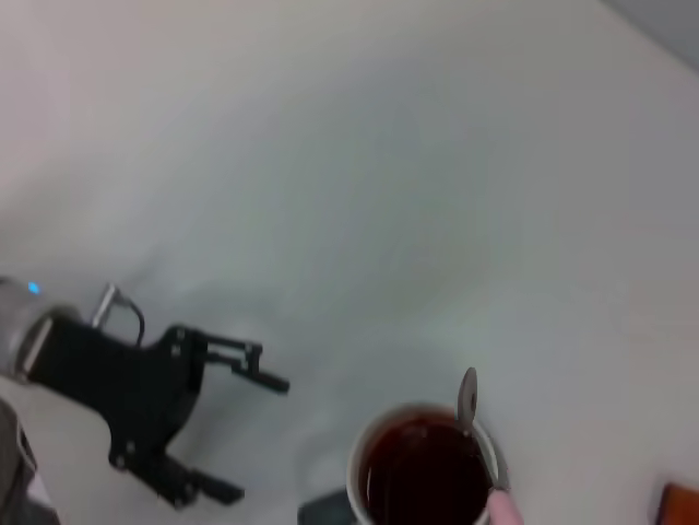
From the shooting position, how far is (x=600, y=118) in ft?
1.645

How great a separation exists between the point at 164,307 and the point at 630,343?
0.331 meters

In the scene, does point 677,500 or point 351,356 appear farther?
point 351,356

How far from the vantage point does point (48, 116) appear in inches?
23.72

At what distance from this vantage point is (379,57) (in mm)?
563

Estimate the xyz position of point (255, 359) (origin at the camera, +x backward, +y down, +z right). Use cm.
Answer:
(-38.9, 5.6, -6.0)

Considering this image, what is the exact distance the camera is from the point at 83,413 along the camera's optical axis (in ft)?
1.580

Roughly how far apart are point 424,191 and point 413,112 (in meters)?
0.075

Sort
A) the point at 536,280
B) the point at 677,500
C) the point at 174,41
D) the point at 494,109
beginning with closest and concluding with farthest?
the point at 677,500, the point at 536,280, the point at 494,109, the point at 174,41

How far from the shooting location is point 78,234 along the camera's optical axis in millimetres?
545

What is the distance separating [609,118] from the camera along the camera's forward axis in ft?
1.640

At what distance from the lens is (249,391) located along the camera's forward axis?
46.4 centimetres

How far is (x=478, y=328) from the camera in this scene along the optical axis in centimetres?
45.3

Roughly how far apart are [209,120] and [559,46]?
295mm

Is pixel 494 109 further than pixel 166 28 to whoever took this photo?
No

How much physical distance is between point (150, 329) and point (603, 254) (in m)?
0.332

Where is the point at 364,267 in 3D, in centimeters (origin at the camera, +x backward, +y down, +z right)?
(-48.6, 0.2, 0.5)

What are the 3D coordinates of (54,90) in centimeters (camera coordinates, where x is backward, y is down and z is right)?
(-61.4, -16.0, -27.9)

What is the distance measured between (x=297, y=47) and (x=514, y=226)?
0.838 feet

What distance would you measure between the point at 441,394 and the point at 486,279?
8.7 cm

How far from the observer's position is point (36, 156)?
1.924 ft

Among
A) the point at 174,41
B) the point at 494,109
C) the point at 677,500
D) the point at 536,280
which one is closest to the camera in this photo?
the point at 677,500
